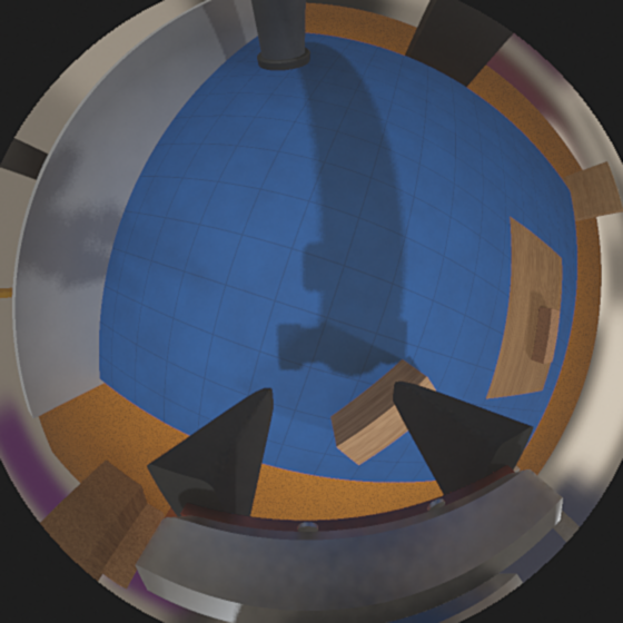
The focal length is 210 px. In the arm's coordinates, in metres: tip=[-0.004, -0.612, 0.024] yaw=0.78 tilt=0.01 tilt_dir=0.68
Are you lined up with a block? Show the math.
Block: at (374, 415)
Where the gripper would land: (324, 357)
Error right in the picture ≈ 0.043 m
Error up in the picture ≈ -0.045 m
Picture right, in the arm's axes = (cos(yaw), sin(yaw)) = (cos(0.78), sin(0.78)) = (0.711, 0.703)
Picture up, in the arm's axes = (-sin(yaw), cos(yaw)) = (-0.703, 0.711)
Move = error right × picture right + error up × picture up = 0.043 × (0.711, 0.703) + (-0.045) × (-0.703, 0.711) = (0.062, -0.002) m
New position = tip + move = (-0.004, -0.612) + (0.062, -0.002) = (0.058, -0.614) m
Distance to move = √(0.062² + (-0.002)²) = 0.062 m
Lined up (within 0.02 m)? 0.062 ≥ 0.02, so no
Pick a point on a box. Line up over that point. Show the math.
Box: at (545, 335)
Where the gripper would land: (324, 357)
Error right in the picture ≈ 0.385 m
Error up in the picture ≈ 0.001 m
Picture right, in the arm's axes = (cos(yaw), sin(yaw)) = (cos(0.78), sin(0.78)) = (0.711, 0.703)
Picture up, in the arm's axes = (-sin(yaw), cos(yaw)) = (-0.703, 0.711)
Move = error right × picture right + error up × picture up = 0.385 × (0.711, 0.703) + 0.001 × (-0.703, 0.711) = (0.273, 0.271) m
New position = tip + move = (-0.004, -0.612) + (0.273, 0.271) = (0.269, -0.341) m
Distance to move = √(0.273² + 0.271²) = 0.385 m
Lined up already (within 0.02 m)? 0.385 ≥ 0.02, so no
